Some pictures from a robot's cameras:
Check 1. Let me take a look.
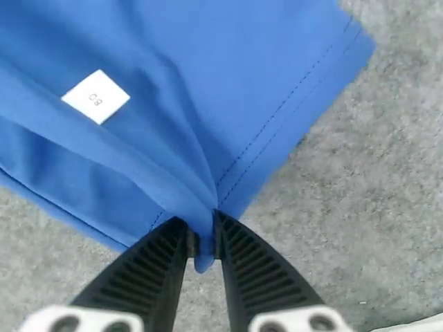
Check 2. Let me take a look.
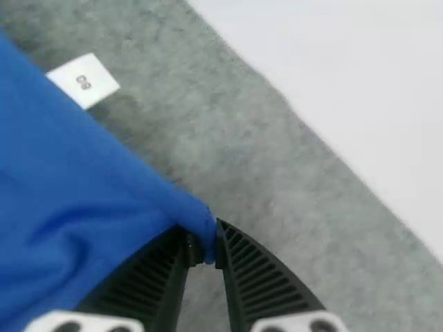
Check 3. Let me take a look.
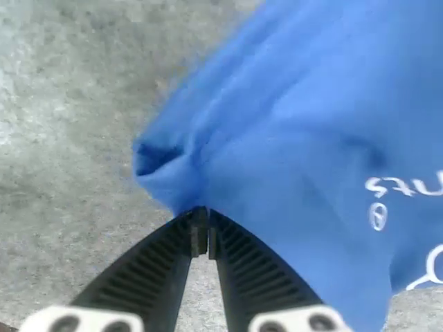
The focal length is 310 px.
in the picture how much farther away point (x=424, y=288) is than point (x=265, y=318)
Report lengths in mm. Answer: It's 116mm deeper.
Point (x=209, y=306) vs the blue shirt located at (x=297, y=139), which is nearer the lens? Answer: The blue shirt located at (x=297, y=139), by the look of it.
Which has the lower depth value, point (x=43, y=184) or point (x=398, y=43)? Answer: That would be point (x=398, y=43).
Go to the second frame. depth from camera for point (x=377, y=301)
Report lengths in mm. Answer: Close to 249mm.
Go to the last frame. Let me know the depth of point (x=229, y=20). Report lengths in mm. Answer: Somewhere near 114mm.
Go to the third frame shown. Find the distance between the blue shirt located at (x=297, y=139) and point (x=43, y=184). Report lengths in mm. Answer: They're about 124mm apart.
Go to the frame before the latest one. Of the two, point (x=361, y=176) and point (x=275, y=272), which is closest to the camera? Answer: Point (x=275, y=272), it seems.
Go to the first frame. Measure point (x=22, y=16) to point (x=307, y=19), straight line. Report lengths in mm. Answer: Looks like 118mm.
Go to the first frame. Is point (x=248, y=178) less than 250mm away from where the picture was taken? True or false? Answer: True
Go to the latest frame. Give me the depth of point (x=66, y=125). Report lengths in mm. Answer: Approximately 138mm.
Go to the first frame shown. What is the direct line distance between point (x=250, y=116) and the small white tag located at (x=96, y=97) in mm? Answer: Best guess: 68mm.
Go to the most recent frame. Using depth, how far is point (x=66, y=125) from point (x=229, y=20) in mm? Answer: About 84mm.
